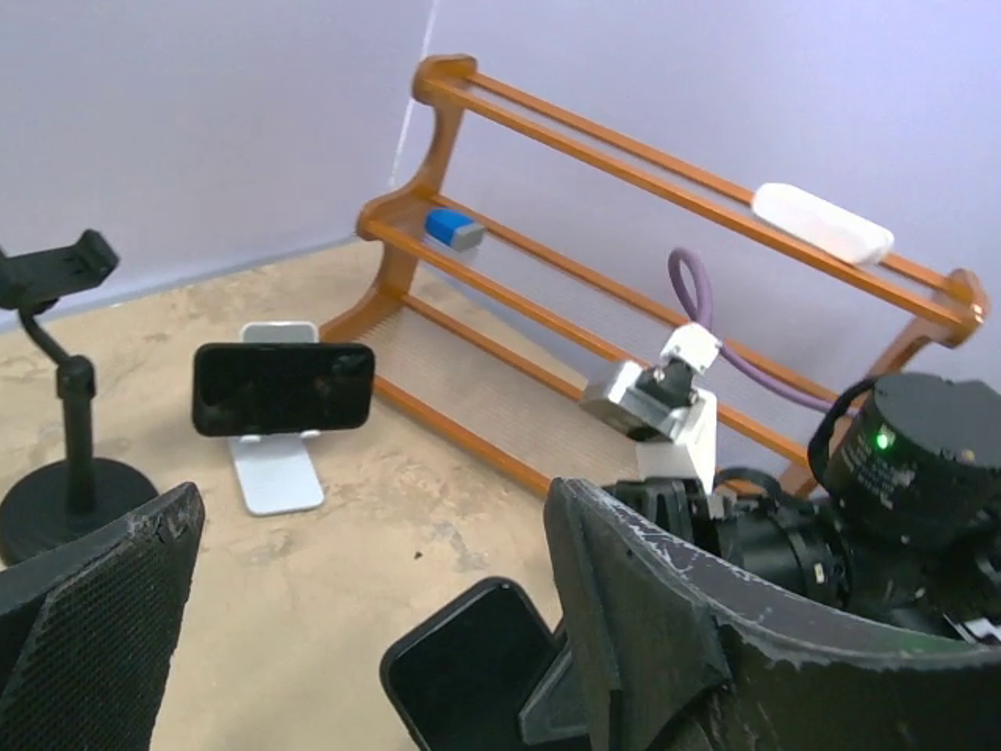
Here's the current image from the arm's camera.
To fit around the phone near <272, 390>, the fingers should spread 8cm.
Judging from the image, the phone near <272, 390> is about 15cm long.
In camera coordinates, the phone near <272, 390> has a depth of 54cm.
The z-distance from the camera to the small black wedge stand near <83, 488> is 47cm.
